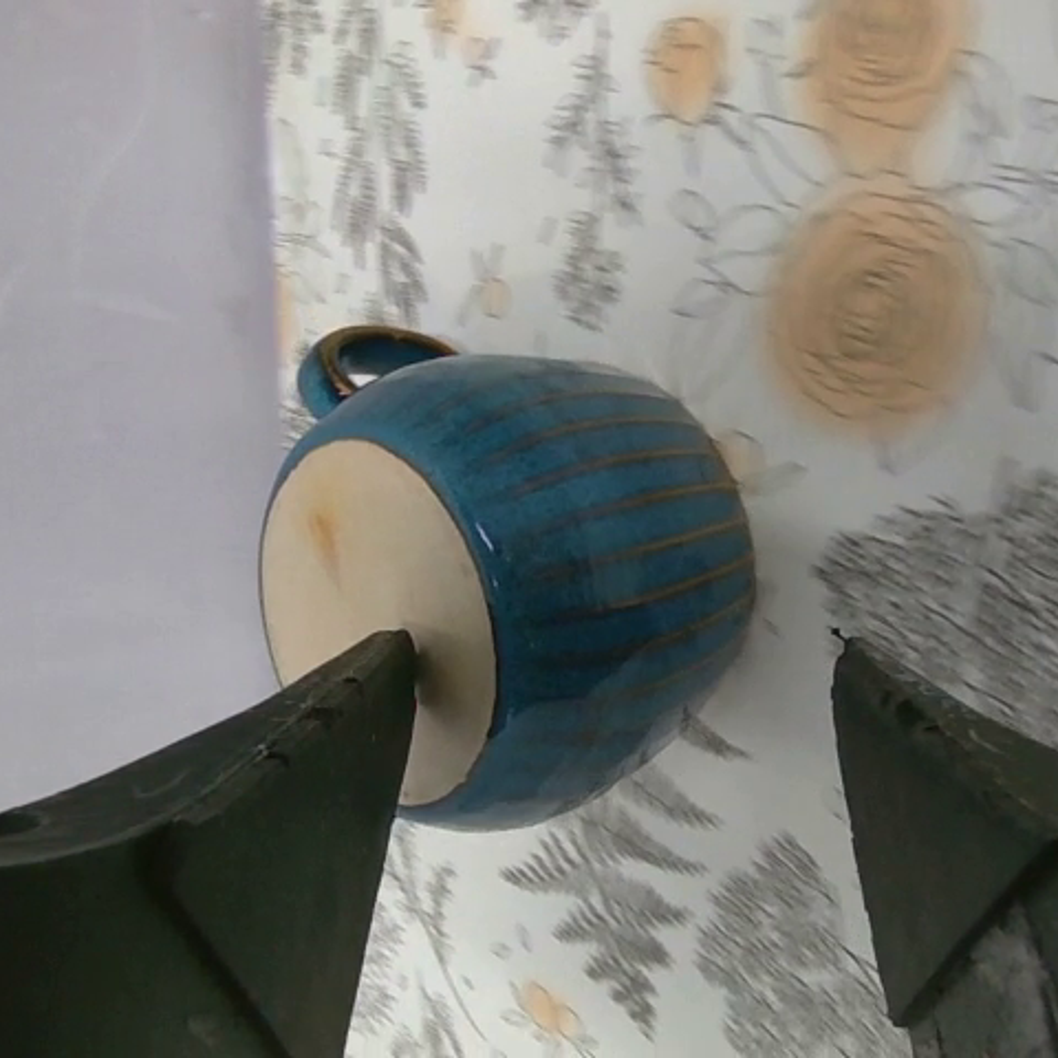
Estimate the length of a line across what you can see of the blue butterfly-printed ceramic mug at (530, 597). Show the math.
Actual size ≈ 8.7 cm
Opposite edges: (260, 547), (743, 637)
Size in pixels = sqrt((743 - 260)^2 + (637 - 547)^2) = 491 px
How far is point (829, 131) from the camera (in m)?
0.157
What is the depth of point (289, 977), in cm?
9.6
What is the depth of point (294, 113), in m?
0.249
